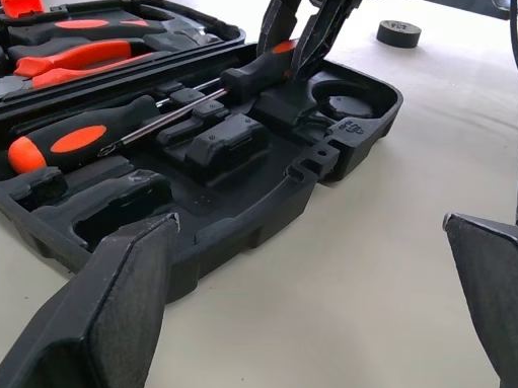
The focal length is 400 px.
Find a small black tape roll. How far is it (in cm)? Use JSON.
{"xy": [399, 32], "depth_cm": 46.3}
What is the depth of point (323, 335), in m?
0.160
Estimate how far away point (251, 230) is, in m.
0.175
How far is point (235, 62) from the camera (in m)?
0.318
